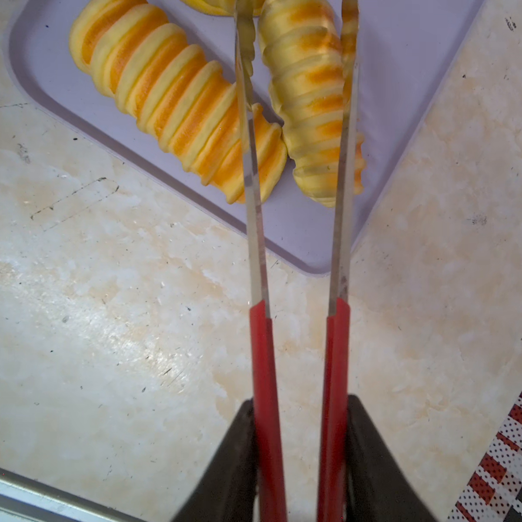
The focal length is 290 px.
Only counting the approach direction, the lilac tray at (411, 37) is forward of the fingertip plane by 25.7cm.
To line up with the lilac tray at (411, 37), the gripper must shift right.
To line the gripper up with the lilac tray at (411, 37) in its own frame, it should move 10.5cm to the right and 13.3cm up.
